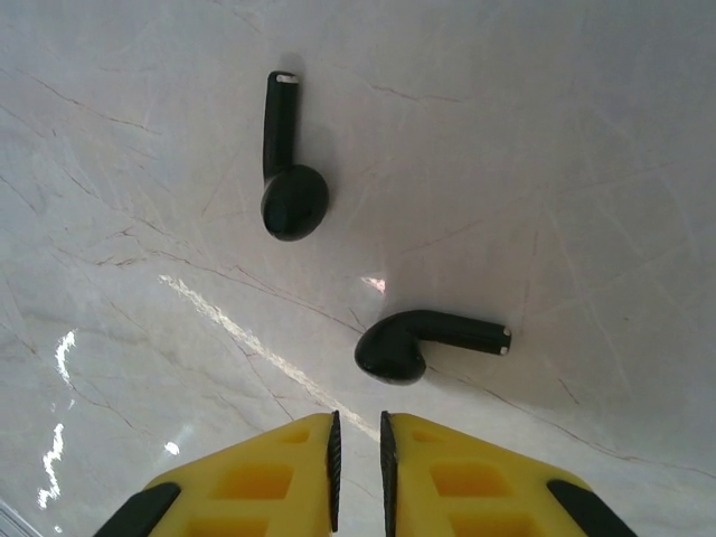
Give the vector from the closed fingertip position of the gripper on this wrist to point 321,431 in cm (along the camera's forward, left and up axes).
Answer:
(-1.3, 0.7, 0.6)

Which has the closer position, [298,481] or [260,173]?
[298,481]

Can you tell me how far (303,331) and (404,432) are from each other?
0.042 m

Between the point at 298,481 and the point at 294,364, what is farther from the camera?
the point at 294,364

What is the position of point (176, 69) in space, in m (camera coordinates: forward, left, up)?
(0.098, 0.040, 0.045)

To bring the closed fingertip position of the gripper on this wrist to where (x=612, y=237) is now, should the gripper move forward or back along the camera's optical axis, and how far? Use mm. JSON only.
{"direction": "back", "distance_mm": 17}

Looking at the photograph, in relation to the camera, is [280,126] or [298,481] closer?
[298,481]

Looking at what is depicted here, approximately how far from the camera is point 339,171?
3.60 inches

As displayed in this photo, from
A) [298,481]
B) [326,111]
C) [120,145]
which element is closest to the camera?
[298,481]

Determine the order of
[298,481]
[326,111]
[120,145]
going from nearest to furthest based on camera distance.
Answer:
[298,481]
[326,111]
[120,145]

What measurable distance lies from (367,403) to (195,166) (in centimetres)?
7.3

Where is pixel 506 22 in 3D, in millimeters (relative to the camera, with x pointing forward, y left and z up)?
(70, -25, 40)

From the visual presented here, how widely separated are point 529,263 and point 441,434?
0.036 metres

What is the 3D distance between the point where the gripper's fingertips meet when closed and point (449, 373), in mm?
24

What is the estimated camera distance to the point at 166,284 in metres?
0.126

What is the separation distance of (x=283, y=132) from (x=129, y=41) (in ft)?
0.151

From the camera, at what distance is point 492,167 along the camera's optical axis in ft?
0.260

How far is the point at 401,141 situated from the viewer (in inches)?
3.31

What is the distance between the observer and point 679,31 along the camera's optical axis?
62 millimetres

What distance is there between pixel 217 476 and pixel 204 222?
66 mm

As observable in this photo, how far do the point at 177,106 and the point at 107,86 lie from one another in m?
0.022

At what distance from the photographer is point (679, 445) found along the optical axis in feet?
0.278

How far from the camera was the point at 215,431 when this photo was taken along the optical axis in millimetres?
144

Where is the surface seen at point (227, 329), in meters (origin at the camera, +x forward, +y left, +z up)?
(0.123, 0.035, -0.017)

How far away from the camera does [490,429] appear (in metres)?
0.101

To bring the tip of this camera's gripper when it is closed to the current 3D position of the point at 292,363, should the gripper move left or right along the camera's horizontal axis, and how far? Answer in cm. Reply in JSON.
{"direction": "left", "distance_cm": 1.8}

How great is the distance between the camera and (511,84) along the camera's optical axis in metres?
0.073
